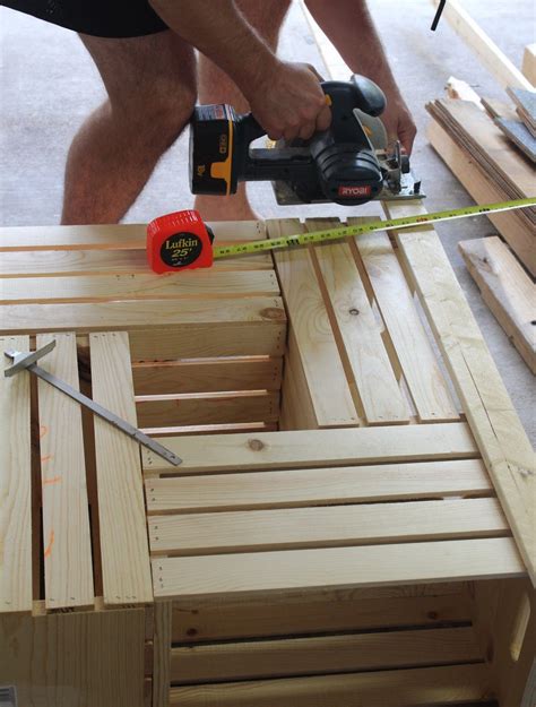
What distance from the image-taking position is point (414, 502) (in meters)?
1.85

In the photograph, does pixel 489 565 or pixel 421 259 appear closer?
pixel 489 565

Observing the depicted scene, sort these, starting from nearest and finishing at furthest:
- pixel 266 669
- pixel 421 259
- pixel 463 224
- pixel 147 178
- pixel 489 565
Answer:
pixel 489 565
pixel 266 669
pixel 421 259
pixel 147 178
pixel 463 224

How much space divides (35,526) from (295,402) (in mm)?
669

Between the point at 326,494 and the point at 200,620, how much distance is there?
511mm

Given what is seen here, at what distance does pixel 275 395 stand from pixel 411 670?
700 millimetres

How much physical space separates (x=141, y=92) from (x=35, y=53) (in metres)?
2.06

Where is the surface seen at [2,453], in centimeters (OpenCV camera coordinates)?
(-48, 18, 189)

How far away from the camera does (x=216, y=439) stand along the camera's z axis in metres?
1.94

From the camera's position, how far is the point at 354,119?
2463 millimetres

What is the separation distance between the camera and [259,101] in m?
2.41

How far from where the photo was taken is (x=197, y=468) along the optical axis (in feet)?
6.17

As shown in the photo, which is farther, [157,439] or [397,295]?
[397,295]

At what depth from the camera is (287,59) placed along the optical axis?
15.2ft

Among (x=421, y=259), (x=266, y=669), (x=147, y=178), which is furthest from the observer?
(x=147, y=178)

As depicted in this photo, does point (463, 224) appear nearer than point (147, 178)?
No

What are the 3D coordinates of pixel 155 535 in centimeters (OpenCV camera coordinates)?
(-19, 30, 175)

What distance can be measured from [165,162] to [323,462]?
2263 millimetres

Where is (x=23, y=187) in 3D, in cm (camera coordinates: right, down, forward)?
(-86, -59, 370)

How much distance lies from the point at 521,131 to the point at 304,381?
1.83m

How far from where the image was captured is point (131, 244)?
2451mm

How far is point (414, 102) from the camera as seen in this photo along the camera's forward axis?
14.4 feet

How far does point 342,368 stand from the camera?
2.15 metres
